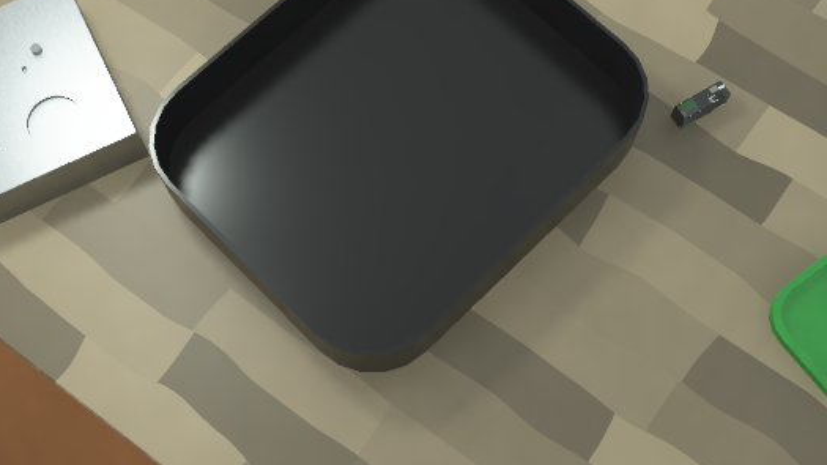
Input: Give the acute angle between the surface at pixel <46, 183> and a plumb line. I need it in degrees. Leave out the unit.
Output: 1
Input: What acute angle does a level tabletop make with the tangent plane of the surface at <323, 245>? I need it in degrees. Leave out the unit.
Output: 0
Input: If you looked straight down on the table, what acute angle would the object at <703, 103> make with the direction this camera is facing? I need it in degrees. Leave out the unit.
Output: 60
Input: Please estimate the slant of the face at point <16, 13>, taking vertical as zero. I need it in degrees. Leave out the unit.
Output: 90
